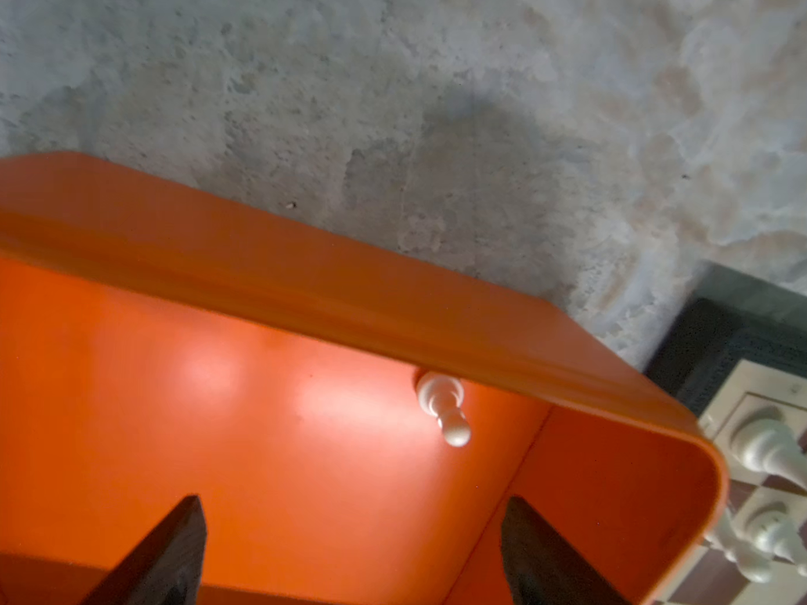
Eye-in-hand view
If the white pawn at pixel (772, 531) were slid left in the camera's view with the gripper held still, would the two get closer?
yes

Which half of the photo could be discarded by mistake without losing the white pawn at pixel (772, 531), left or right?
left

